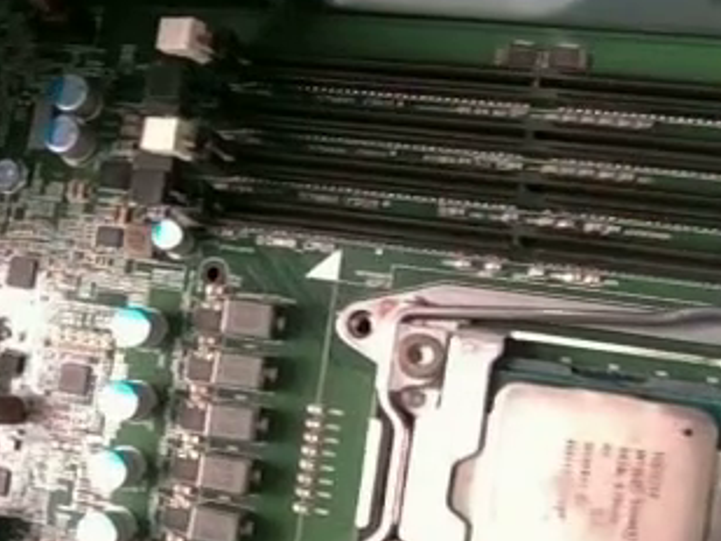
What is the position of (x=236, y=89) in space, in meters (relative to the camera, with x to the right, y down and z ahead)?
(-0.026, -0.037, 0.191)

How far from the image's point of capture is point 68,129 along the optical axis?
0.189m

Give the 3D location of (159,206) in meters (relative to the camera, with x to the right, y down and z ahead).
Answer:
(-0.038, -0.012, 0.173)

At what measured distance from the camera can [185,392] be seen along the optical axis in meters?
0.186

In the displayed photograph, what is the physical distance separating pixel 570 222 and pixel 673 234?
0.019 m

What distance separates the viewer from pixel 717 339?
0.169m

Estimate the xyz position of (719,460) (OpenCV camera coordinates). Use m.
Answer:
(0.062, 0.033, 0.162)

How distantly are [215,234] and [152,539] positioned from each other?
64 mm

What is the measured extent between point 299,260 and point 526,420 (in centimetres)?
5.4

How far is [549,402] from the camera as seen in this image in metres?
0.168

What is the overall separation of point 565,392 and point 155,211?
9.0 centimetres

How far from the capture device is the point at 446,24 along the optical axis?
188mm

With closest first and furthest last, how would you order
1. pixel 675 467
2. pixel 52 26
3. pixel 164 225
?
pixel 675 467
pixel 164 225
pixel 52 26

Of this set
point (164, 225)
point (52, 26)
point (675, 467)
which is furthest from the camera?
point (52, 26)

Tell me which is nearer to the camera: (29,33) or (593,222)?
(593,222)

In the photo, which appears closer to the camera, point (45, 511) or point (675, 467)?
point (675, 467)

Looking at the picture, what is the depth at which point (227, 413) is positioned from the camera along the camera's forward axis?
177 mm

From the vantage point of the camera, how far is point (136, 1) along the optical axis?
0.202 meters

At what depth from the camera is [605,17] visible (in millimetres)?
180

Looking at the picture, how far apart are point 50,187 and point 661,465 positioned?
135mm

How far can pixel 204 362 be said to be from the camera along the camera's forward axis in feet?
0.607

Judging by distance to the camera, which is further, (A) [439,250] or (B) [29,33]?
(B) [29,33]

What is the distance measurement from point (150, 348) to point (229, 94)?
0.054 m
